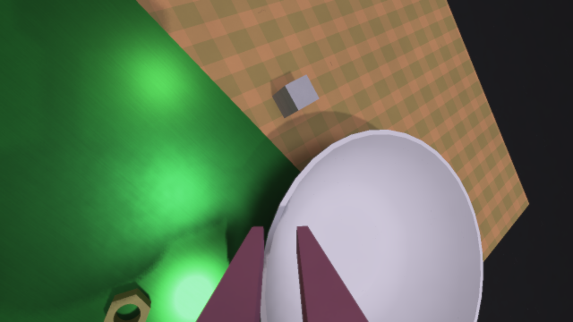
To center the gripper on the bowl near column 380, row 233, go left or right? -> Right.
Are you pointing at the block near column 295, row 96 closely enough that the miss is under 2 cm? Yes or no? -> No.
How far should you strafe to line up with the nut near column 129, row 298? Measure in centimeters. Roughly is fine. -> Left: 8 cm.
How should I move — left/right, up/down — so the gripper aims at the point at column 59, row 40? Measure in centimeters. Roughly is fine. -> Left: 12 cm, up: 9 cm.
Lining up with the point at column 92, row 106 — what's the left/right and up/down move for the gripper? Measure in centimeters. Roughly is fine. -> Left: 10 cm, up: 5 cm.
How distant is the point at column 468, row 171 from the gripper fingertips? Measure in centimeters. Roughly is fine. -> 26 cm.
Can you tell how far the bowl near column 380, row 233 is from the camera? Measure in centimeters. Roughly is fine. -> 23 cm.
